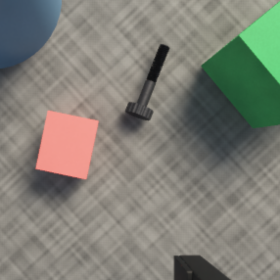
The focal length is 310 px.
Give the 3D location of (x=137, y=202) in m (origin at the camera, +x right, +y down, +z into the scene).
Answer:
(-0.002, 0.035, 0.173)

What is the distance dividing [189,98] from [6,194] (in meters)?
0.116

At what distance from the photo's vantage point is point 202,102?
180mm

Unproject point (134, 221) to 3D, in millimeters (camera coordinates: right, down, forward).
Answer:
(-3, 46, 172)

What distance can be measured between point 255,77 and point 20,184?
5.10 inches

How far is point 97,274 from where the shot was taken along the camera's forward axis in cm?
16.8

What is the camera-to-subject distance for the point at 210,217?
17.9cm

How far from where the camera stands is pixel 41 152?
0.143m

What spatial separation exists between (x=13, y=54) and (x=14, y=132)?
1.68 inches

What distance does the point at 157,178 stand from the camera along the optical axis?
17.5cm

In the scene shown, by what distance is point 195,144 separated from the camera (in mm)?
179

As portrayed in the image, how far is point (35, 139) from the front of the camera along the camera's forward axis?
165 millimetres

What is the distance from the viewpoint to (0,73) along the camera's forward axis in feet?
0.537

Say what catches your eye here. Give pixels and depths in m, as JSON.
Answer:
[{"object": "bolt", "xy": [148, 87], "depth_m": 0.165}, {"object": "block", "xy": [66, 144], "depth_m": 0.145}]
